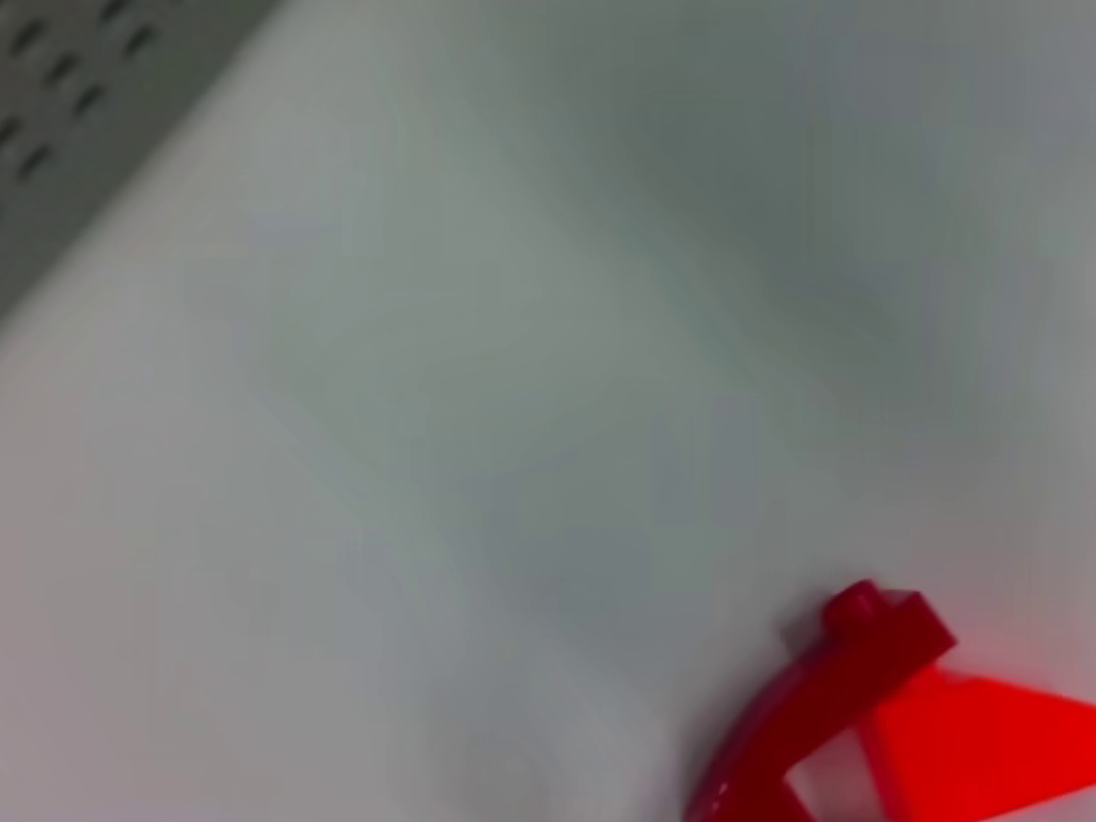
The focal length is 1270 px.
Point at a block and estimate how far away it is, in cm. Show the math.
Location: (906, 737)
Opposite edges: (871, 771), (1085, 703)
Apparent size = √((1085 − 871)² + (771 − 703)²) = 225 px
Real size ≈ 3.4 cm
Distance from the camera = focal length × real size ÷ apparent size = 1270 × 3.4 ÷ 225 = 19.2 cm
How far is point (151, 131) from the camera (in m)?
0.195
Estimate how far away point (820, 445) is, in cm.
19.6
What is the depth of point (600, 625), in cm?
19.2
